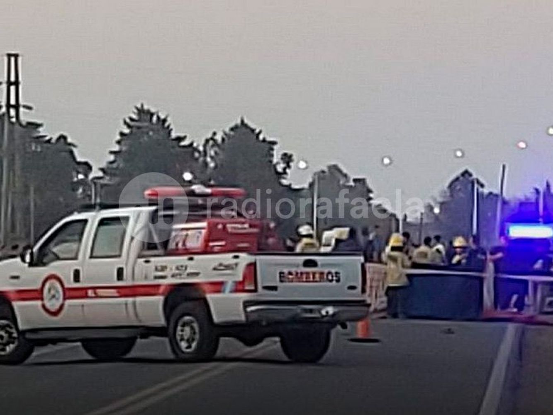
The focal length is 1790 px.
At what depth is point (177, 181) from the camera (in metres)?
75.5

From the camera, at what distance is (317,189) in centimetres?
7832

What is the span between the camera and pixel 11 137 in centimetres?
6766

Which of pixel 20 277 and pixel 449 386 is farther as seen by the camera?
pixel 20 277

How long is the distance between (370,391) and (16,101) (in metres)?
49.2

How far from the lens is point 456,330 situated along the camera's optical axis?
3015 cm

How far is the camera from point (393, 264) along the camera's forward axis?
32.8 meters

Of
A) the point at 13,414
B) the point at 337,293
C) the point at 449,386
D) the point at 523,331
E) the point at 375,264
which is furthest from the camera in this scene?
the point at 375,264

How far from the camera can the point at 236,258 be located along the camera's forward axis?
72.2 ft

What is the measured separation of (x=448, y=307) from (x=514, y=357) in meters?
10.3

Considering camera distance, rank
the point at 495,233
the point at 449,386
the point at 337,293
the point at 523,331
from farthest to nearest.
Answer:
the point at 495,233 > the point at 523,331 > the point at 337,293 > the point at 449,386

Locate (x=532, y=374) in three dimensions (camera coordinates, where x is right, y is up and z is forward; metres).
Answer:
(2.99, -1.95, 20.93)

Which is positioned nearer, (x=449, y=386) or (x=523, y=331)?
(x=449, y=386)

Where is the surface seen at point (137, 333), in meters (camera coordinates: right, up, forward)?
(-1.76, -1.59, 22.70)

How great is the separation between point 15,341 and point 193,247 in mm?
2603

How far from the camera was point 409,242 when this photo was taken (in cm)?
3945

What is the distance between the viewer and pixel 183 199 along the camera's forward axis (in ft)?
79.1

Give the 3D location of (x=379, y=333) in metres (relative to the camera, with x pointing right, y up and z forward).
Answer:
(1.69, -2.05, 29.32)

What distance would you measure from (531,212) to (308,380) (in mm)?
25916

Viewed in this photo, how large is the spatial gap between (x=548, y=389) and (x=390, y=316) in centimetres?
1506

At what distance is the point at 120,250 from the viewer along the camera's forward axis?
22.9m

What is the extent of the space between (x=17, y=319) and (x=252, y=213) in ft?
24.2

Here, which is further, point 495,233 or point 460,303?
point 495,233
